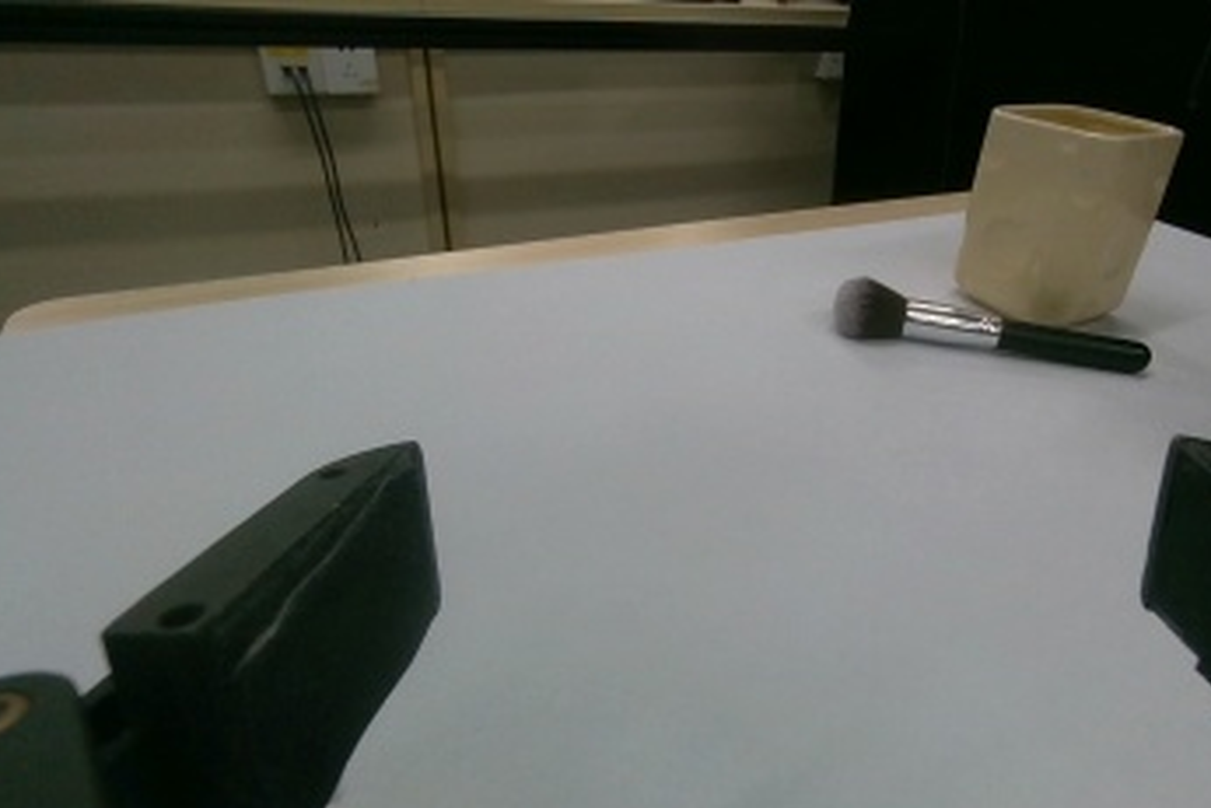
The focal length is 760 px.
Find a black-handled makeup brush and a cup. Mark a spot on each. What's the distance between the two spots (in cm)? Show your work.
Black-handled makeup brush: pixel (876, 316), depth ≈ 40.0 cm
Cup: pixel (1076, 162), depth ≈ 38.2 cm
Gap in the image plane ≈ 12.4 cm
Depth gap = 40.0 − 38.2 = 1.8 cm
Straight-line distance = √(gap in the image plane² + depth gap²) = √(12.4² + 1.8²) = 12.5 cm
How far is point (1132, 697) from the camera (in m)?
0.22
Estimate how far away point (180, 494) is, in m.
0.27
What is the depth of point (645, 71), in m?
1.57
